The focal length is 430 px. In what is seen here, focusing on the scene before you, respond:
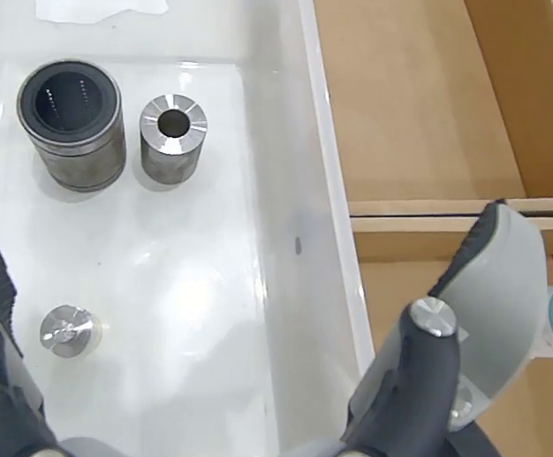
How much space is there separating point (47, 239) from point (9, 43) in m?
0.136

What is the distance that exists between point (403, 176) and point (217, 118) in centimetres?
14.4

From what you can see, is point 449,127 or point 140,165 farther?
point 449,127

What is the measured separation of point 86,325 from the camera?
0.765 ft

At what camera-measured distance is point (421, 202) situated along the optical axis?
0.794 feet

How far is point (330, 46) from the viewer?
33.6 centimetres

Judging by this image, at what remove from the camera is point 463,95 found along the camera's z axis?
0.358 metres

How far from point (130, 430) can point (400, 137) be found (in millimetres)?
272

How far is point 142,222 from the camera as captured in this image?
26.5 cm

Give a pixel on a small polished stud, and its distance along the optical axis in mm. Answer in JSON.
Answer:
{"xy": [65, 331], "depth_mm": 221}

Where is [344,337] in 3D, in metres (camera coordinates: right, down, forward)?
(0.028, 0.046, 0.189)

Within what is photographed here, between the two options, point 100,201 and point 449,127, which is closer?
point 100,201

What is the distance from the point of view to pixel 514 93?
351 mm

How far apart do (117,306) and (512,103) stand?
1.118 feet

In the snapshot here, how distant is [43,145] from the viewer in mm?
196

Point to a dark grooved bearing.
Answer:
[72, 123]

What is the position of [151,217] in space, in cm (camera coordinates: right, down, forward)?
(-8.2, -0.7, 26.7)

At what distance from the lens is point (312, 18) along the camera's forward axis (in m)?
0.219

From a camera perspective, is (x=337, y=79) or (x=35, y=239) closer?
(x=35, y=239)
